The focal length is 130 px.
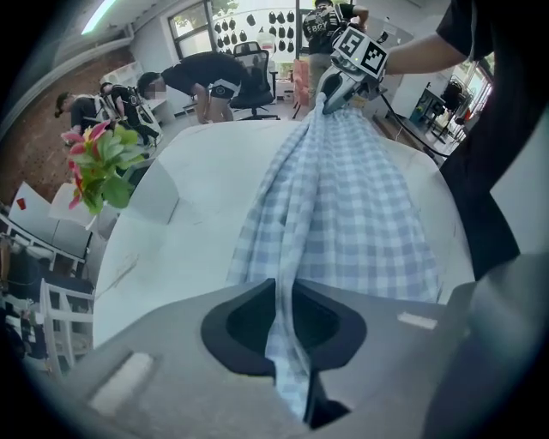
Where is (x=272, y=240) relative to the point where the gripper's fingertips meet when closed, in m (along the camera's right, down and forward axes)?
(-0.012, -0.027, 0.022)

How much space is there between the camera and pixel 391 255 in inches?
4.59

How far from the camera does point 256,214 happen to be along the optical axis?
0.454 ft

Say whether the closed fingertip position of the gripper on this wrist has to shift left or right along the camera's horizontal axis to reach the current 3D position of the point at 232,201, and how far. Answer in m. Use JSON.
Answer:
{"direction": "left", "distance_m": 0.064}

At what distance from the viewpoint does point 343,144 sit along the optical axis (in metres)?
0.190

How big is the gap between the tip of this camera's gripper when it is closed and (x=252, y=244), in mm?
45

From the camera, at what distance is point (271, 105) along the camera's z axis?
2.090 metres

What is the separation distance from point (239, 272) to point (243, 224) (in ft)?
0.169

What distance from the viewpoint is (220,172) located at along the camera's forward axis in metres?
0.184

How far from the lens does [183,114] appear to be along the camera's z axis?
2457mm

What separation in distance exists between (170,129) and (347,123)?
3601 millimetres

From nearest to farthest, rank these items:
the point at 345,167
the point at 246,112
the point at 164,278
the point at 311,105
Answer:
the point at 164,278 → the point at 345,167 → the point at 311,105 → the point at 246,112

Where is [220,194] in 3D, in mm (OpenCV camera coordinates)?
(-76, -28, 165)

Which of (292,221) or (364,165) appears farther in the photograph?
(364,165)

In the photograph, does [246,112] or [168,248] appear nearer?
[168,248]

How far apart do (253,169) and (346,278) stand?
0.599ft

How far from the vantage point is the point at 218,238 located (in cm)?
13.6

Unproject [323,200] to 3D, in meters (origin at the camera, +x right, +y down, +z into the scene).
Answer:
(0.054, -0.017, 0.141)

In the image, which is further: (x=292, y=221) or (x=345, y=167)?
(x=345, y=167)

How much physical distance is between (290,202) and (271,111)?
255.6cm

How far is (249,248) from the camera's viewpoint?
0.128 m

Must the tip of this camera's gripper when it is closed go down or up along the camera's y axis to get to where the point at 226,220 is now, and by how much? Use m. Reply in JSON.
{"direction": "up", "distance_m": 0.047}

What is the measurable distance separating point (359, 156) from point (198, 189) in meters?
0.253

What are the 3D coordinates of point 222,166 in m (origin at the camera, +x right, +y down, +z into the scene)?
(-0.086, -0.077, 0.191)

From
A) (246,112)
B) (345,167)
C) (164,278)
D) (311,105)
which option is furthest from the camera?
(246,112)

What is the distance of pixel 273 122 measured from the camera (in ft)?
0.835

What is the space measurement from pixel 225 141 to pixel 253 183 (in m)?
0.136
